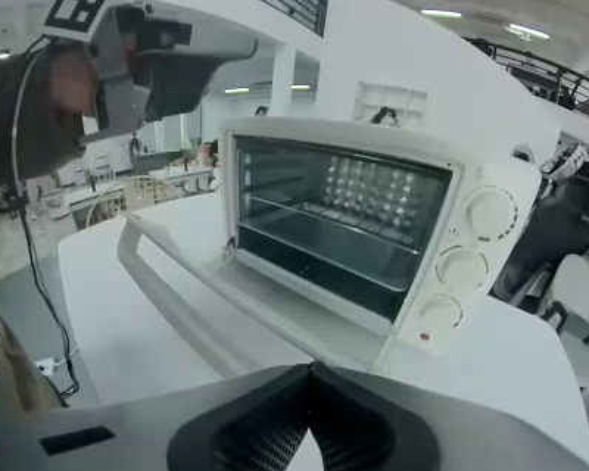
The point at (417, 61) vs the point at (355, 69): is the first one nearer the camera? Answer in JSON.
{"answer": true}
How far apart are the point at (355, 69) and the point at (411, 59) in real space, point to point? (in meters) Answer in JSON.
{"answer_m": 0.87}
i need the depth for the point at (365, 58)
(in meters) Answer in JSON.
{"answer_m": 2.91}
